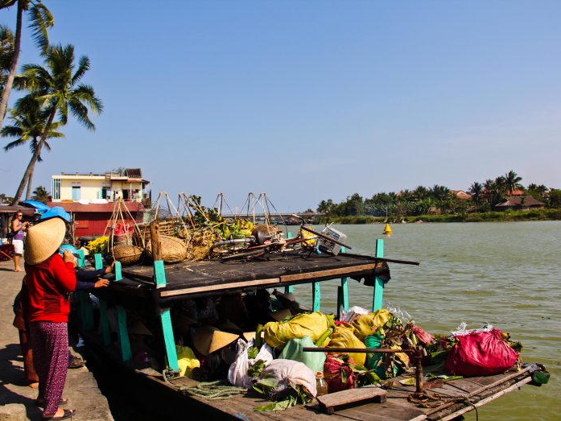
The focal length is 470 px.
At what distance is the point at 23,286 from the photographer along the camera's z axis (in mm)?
4243

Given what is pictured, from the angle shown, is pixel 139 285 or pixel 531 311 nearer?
pixel 139 285

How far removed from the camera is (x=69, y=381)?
4930 mm

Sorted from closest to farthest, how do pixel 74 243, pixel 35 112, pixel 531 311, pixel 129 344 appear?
pixel 129 344
pixel 74 243
pixel 531 311
pixel 35 112

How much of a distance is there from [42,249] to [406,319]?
9.18m

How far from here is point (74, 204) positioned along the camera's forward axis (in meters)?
32.9

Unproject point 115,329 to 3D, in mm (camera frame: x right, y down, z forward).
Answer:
(-2232, 1612, 6274)

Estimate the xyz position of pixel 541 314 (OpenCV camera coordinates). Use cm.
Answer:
(639, 255, 1167)

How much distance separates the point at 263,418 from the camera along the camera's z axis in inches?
144

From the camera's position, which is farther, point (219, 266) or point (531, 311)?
point (531, 311)

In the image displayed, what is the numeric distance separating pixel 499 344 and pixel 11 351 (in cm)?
579

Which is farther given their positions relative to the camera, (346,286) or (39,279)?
(346,286)

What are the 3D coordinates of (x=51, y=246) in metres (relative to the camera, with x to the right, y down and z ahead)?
(-1.81, 0.29, 3.65)

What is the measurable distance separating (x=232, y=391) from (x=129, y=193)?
3358 centimetres

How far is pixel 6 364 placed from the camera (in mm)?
5418

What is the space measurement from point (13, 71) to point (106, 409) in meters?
14.4

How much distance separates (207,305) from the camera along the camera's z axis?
576cm

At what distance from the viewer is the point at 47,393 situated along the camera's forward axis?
373 centimetres

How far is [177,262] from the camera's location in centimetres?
575

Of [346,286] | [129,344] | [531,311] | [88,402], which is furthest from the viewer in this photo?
[531,311]

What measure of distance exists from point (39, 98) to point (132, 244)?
17.9 meters

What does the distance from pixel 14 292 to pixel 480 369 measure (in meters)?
9.79

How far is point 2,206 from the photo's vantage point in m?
17.9
